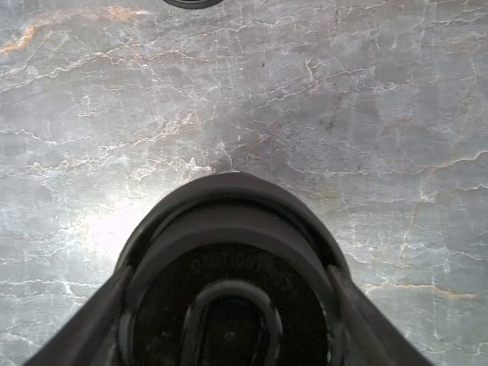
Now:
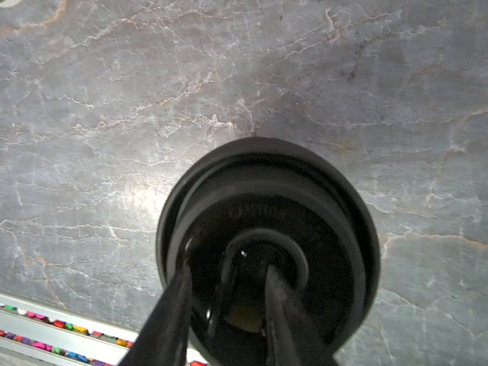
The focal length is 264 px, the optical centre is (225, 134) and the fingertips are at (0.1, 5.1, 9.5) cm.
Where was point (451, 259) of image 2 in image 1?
[425, 309]
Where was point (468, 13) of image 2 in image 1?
[431, 74]
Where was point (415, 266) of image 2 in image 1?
[392, 318]
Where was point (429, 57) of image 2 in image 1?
[400, 111]
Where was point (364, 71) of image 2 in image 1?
[341, 121]
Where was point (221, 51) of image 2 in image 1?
[202, 94]
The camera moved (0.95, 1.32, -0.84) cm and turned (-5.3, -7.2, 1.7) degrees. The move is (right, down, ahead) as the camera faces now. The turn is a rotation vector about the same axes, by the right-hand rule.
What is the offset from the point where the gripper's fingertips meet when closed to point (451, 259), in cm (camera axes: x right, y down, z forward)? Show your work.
In image 1: (425, 309)
Lens distortion: small, but non-square pixels can throw off triangulation
Estimated depth: about 19.7 cm
Right of the camera: about 16.8 cm
Down from the camera: about 8.7 cm
From the fingertips = (right, down, depth) - fingertips = (16.8, 8.7, 19.7) - (0.1, 5.1, 9.5) = (16.7, 3.6, 10.2) cm
Between the fingers? no
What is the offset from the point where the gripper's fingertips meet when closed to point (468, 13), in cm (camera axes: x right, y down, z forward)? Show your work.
In image 1: (431, 74)
Lens distortion: small
Corrected for the turn = (431, 74) rotated by (5.3, 7.2, -1.7) degrees = (495, 31)
Parallax in x = 495 - 468 = 27 px
Pixels from centre = 495 - 225 = 270 px
Depth = (focal length * move right - pixels from centre * move ahead) / parallax = (264 * 0.95 - 270 * (-0.84)) / 27 = (250.8 - (-226.8)) / 27 = 477.6 / 27 = 17.7 cm
Right of the camera: about 16.3 cm
Down from the camera: about -7.6 cm
From the fingertips = (right, down, depth) - fingertips = (16.3, -7.6, 17.7) - (0.1, 5.1, 9.5) = (16.2, -12.7, 8.2) cm
Between the fingers? no
